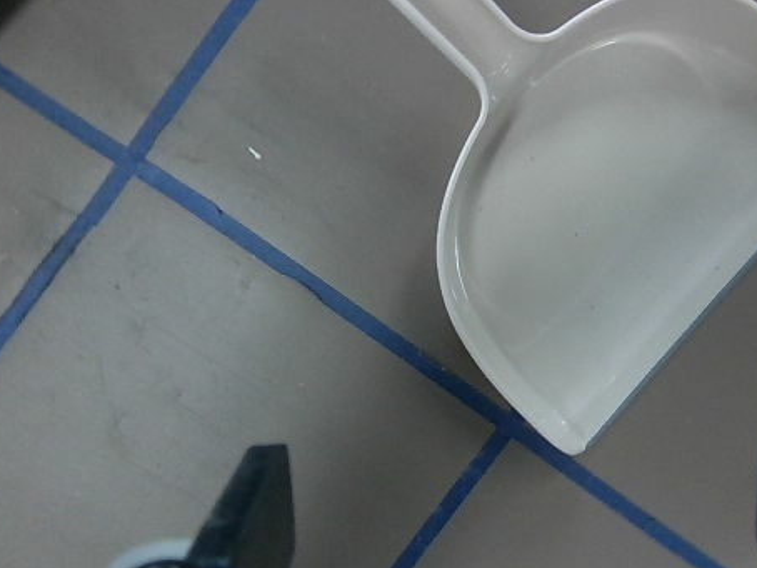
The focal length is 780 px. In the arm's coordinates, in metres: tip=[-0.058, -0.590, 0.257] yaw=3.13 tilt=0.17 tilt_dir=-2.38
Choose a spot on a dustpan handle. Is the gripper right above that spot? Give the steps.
Dustpan handle: pixel (479, 29)
Going straight down, the gripper lands at: (452, 307)
Offset right in the image ≈ 0.017 m
Offset up in the image ≈ 0.128 m
Image right, in the arm's axes = (cos(yaw), sin(yaw)) = (cos(3.13), sin(3.13)) = (-1.000, 0.012)
Image up, in the arm's axes = (-sin(yaw), cos(yaw)) = (-0.012, -1.000)
Move = offset right * image right + offset up * image up = 0.017 * (-1.000, 0.012) + 0.128 * (-0.012, -1.000) = (-0.019, -0.128) m
Goal = tip + move = (-0.058, -0.590) + (-0.019, -0.128) = (-0.077, -0.718) m
Length of the move = sqrt((-0.019)^2 + (-0.128)^2) = 0.129 m
Lined up (within 0.02 m)? 0.129 >= 0.02, so no
